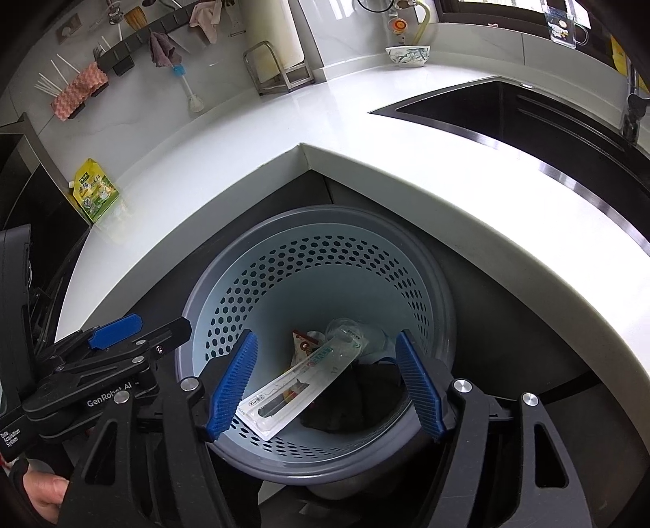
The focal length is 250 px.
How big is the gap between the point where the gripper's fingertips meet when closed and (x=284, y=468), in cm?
10.4

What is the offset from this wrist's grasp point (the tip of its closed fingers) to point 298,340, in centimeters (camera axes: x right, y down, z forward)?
(-4.5, 6.2, 25.5)

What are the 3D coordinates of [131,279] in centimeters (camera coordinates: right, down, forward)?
(-21.6, 0.2, 21.5)

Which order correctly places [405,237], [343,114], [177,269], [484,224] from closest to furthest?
[484,224] < [405,237] < [177,269] < [343,114]

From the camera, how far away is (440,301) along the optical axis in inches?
6.78

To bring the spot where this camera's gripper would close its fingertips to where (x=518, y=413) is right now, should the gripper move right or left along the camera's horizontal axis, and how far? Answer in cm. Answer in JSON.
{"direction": "right", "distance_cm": 6.4}

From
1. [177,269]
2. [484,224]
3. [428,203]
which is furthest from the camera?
[177,269]

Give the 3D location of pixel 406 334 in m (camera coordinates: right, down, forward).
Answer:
(0.036, 0.026, 0.106)

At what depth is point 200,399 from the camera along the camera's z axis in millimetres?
68

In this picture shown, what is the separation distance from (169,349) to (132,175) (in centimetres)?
73.2

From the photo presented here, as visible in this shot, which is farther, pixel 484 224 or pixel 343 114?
pixel 343 114

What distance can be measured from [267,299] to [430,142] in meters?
0.280

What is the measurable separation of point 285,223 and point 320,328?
210 mm

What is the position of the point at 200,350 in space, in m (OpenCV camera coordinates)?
(-0.139, 0.081, 0.244)

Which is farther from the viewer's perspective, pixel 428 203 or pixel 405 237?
pixel 405 237

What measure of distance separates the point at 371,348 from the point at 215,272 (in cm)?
27.2

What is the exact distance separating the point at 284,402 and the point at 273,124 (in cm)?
39.0

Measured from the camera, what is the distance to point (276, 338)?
0.379 m

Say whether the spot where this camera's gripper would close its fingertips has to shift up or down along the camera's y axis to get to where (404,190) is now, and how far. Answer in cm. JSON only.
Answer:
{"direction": "up", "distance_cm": 9.8}

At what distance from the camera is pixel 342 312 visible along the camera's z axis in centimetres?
39.2

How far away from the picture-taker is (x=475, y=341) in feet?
0.654

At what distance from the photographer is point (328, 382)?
29.8 centimetres

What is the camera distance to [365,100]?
29.5cm

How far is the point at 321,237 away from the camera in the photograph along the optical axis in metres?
0.293

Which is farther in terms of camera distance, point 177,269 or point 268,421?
point 177,269

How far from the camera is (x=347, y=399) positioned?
1.062 ft

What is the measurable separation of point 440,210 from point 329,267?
0.202 metres
